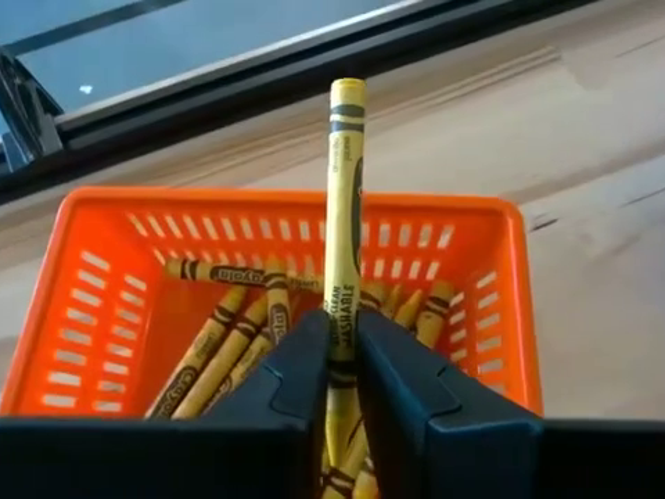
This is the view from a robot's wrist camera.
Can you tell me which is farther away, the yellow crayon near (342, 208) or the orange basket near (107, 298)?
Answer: orange basket
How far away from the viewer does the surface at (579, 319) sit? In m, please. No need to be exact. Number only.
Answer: 0.19
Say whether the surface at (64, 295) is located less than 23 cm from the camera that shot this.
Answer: Yes
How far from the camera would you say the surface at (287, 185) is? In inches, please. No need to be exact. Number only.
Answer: 8
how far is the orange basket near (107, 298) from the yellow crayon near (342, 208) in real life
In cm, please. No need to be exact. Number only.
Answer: 11
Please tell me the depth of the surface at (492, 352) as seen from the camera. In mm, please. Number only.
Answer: 143
